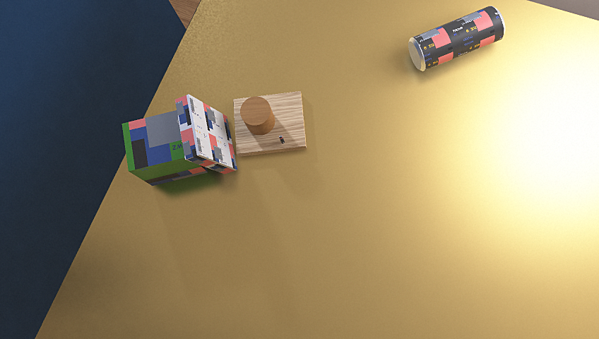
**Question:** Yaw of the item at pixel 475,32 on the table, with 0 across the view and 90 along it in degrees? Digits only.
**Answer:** 21

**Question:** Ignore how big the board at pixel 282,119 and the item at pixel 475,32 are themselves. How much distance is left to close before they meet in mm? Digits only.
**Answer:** 177

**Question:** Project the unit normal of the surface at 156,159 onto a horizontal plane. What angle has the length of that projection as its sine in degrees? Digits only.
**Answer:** 1

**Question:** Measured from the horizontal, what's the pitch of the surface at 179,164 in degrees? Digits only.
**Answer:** 90

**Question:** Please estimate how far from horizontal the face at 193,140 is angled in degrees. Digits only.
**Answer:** 14

